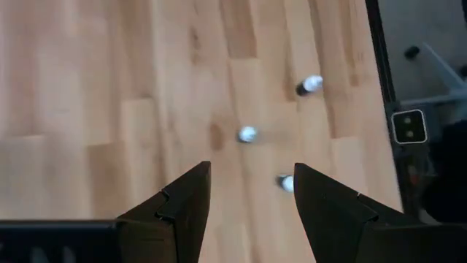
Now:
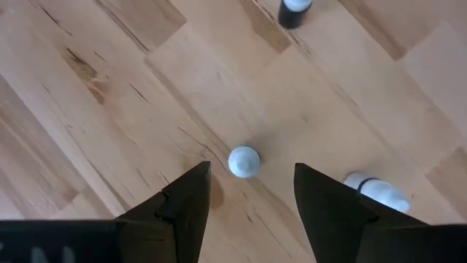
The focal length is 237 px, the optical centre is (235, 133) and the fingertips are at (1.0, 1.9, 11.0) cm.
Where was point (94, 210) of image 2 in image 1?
[152, 111]
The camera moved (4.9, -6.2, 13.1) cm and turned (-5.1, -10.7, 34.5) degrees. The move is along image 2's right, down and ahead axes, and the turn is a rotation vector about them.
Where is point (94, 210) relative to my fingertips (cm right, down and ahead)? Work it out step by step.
In image 1: (152, 111)
Lens distortion: small
Corrected for the turn = (152, 111) rotated by (5.1, 10.7, -34.5) degrees = (193, 129)
Shift in x = 193 − 94 = 99 px
Pixels from centre = 193 − 235 = -42 px
Depth = (focal length × move right − pixels from centre × move ahead) ÷ shift = (237 × 4.9 − (-42) × 13.1) ÷ 99 = (1161.3 − (-550.2)) ÷ 99 = 1711.5 ÷ 99 = 17.3 cm
Right of the camera = (x − centre x) × depth ÷ focal length = (94 − 235) × 17.3 ÷ 237 = -10.3 cm
Down from the camera = (y − centre y) × depth ÷ focal length = (210 − 133) × 17.3 ÷ 237 = 5.6 cm
Offset = (right, down, depth) − fingertips = (-10.3, 5.6, 17.3) − (1.0, 1.9, 11.0) = (-11.3, 3.7, 6.3) cm
Between the fingers? no
